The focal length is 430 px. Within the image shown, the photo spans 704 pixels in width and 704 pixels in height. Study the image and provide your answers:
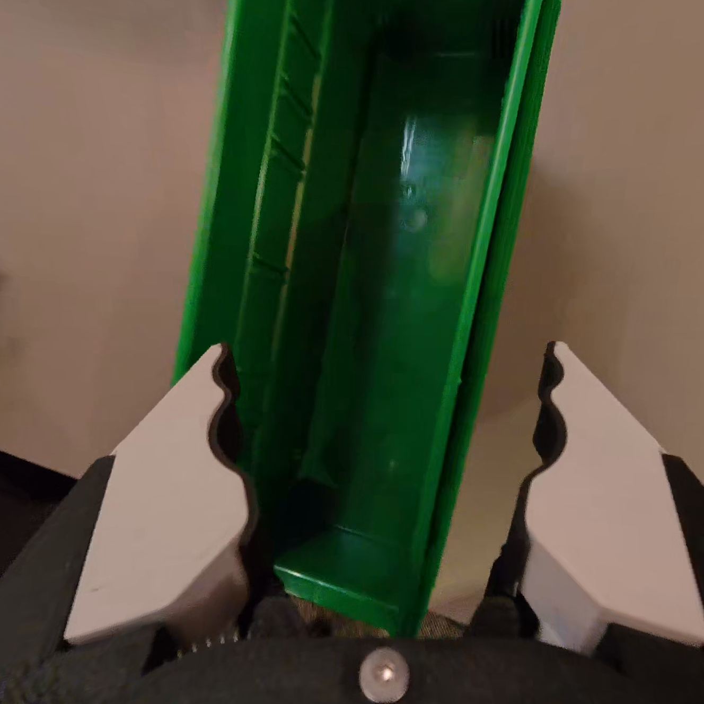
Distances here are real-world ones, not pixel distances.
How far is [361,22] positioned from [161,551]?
24.8 centimetres

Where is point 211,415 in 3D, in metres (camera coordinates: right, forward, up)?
(-0.031, 0.097, -0.015)

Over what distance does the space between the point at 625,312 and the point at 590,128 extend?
12.3cm

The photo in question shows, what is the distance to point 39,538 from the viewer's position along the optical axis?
0.235 ft

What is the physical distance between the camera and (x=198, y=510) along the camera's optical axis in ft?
0.24

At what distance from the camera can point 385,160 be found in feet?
0.75

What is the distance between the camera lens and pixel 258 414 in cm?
19.7

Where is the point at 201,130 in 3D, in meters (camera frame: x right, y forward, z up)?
(-0.122, 0.382, 0.181)

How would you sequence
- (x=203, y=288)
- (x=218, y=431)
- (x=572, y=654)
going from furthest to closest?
(x=203, y=288), (x=218, y=431), (x=572, y=654)

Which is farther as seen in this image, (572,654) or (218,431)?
(218,431)

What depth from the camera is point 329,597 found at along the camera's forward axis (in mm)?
180

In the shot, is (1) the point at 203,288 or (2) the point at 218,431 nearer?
(2) the point at 218,431

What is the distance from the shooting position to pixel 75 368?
42.4 centimetres

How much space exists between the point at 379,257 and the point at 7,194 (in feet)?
1.40

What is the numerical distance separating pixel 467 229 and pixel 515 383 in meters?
0.12

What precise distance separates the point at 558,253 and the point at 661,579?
10.23 inches

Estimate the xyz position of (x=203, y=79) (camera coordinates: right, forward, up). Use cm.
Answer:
(-12.0, 38.3, 22.2)

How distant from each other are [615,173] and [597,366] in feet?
0.41

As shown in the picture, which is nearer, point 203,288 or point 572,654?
point 572,654

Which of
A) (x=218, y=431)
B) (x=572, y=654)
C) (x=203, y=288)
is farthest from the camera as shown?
(x=203, y=288)

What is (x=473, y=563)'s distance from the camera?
290 mm

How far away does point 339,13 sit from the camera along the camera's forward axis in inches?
8.00

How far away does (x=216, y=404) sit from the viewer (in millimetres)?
101
